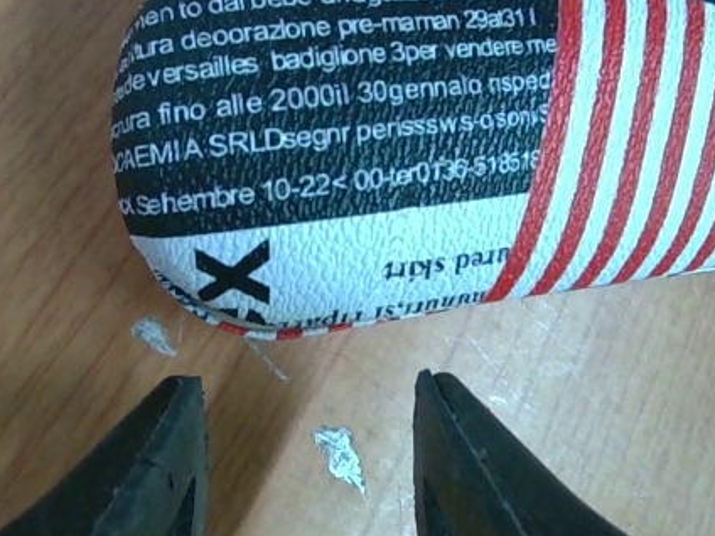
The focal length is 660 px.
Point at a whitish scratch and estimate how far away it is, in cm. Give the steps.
Location: (333, 442)
Edge pixels: (328, 427), (359, 490)
Apparent size = √((359 − 328)² + (490 − 427)²) = 70 px
True size ≈ 1.2 cm
Depth = focal length × true size ÷ apparent size = 660 × 1.2 ÷ 70 = 11.3 cm
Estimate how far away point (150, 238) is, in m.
0.086
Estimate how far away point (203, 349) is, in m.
0.109
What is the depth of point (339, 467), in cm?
11.2
